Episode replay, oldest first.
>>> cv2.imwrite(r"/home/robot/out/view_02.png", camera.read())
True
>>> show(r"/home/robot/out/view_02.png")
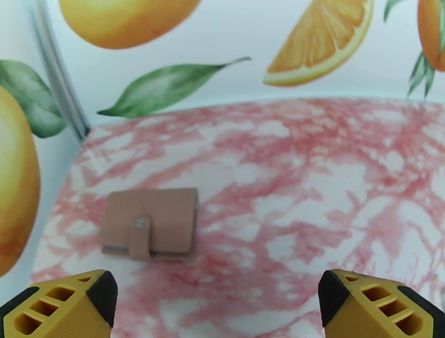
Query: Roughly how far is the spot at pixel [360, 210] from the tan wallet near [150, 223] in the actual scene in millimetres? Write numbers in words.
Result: two hundred twenty-three millimetres
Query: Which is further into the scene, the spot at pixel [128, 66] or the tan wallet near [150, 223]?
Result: the spot at pixel [128, 66]
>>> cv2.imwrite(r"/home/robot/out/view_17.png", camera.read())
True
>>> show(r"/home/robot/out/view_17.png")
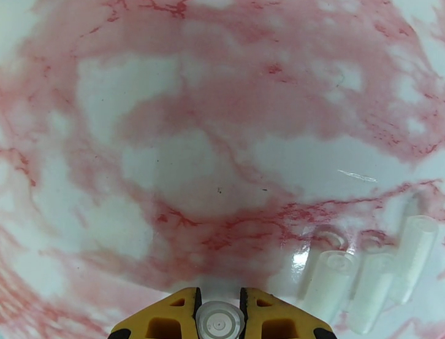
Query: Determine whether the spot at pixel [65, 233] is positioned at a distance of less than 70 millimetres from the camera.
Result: nope
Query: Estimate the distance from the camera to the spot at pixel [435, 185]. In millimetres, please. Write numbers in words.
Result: seventy-four millimetres
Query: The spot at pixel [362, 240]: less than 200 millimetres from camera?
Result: yep
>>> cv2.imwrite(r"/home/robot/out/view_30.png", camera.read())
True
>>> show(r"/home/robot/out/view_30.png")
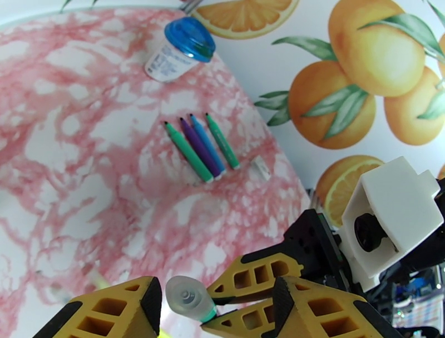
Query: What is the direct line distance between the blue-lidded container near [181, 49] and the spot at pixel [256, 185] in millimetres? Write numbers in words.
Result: three hundred ten millimetres
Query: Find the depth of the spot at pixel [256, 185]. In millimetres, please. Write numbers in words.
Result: four hundred ninety-six millimetres
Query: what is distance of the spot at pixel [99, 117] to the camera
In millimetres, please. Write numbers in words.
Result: two hundred eighty-five millimetres
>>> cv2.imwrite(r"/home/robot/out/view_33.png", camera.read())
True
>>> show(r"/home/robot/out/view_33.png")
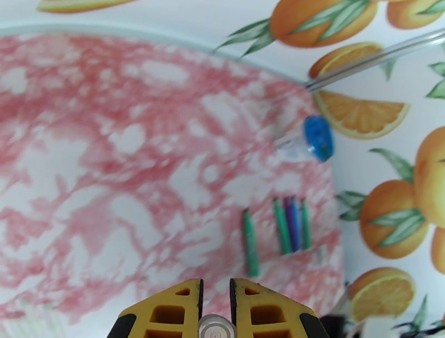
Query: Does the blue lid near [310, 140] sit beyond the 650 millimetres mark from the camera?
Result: nope
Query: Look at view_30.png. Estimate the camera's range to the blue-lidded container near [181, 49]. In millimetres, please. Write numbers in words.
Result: three hundred eighteen millimetres
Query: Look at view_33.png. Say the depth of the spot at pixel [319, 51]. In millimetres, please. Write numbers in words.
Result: five hundred seventeen millimetres
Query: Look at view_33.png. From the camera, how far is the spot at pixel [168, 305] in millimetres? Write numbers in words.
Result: sixty-seven millimetres
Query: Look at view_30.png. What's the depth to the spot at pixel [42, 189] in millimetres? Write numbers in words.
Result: two hundred two millimetres
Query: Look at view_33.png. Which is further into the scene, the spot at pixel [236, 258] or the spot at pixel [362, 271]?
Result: the spot at pixel [362, 271]
